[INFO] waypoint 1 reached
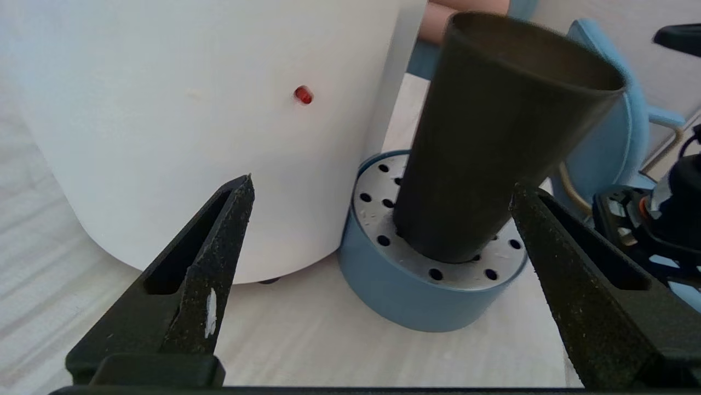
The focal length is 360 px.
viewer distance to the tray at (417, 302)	20.8 centimetres.
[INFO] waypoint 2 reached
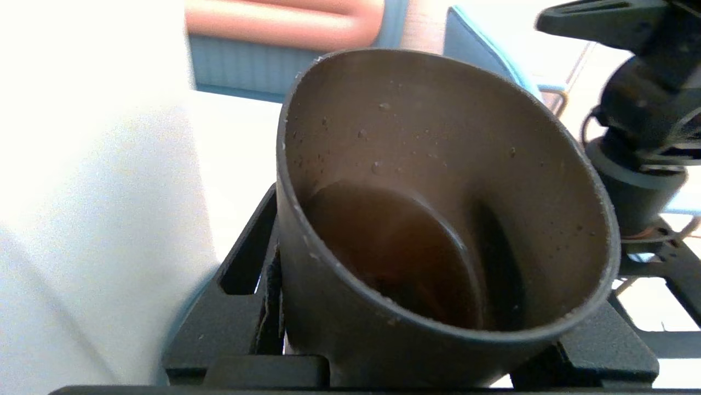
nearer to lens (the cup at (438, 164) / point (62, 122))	Point (62, 122).
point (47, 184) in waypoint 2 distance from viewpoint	6.9 centimetres.
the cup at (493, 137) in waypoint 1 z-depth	14.3 centimetres.
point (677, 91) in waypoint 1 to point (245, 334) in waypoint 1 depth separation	81.7 centimetres.
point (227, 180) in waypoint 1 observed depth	15.3 centimetres.
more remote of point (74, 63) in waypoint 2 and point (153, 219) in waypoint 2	Point (153, 219) in waypoint 2.
